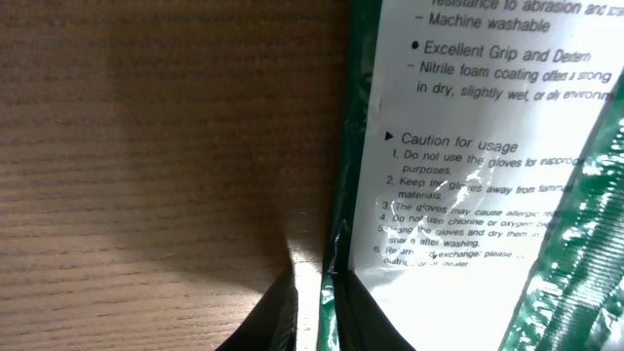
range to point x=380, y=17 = 65 mm
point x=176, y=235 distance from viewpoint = 85 mm
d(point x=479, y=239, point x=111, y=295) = 106 mm
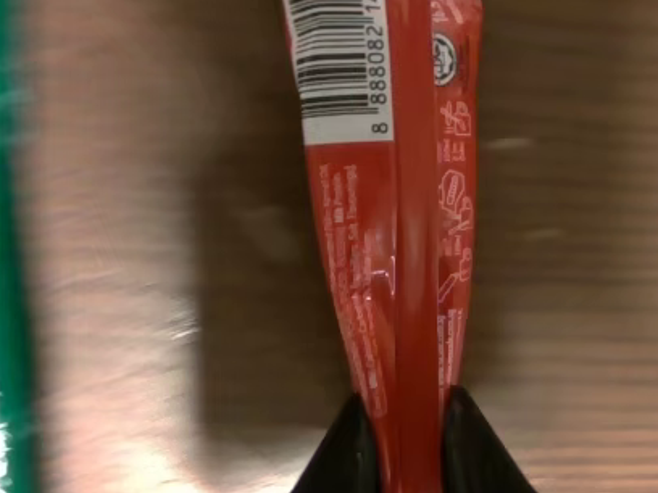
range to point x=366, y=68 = 76 mm
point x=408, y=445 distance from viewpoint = 79 mm
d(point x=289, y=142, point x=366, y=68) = 20 mm
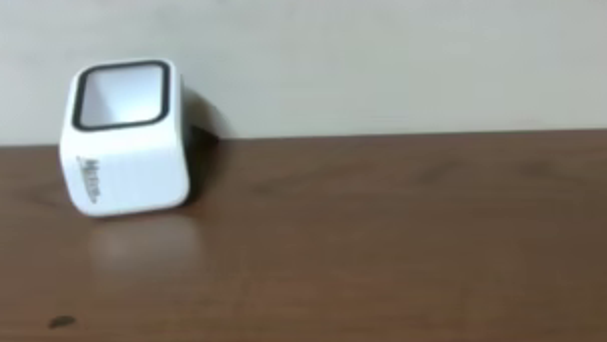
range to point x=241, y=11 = 582 mm
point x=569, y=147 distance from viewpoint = 538 mm
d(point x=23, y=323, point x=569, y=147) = 431 mm
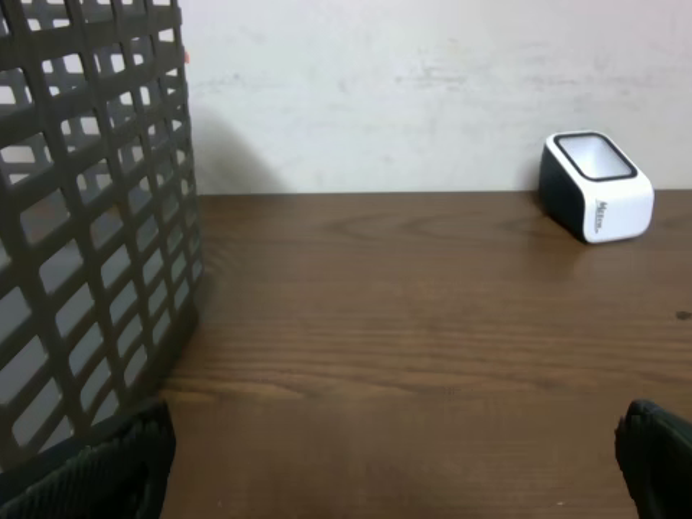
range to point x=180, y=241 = 335 mm
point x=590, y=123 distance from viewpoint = 553 mm
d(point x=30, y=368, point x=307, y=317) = 220 mm
